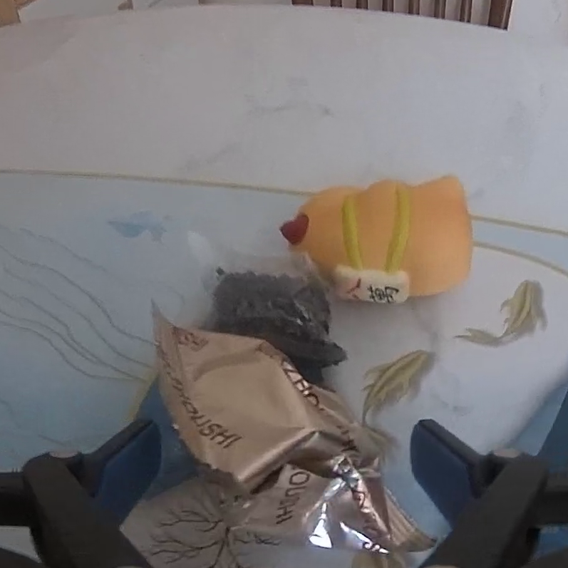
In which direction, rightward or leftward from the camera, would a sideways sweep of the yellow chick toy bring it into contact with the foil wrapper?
Leftward
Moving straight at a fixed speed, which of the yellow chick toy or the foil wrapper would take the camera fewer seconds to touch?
The foil wrapper
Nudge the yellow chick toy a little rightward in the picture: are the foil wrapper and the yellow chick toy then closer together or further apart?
Further apart
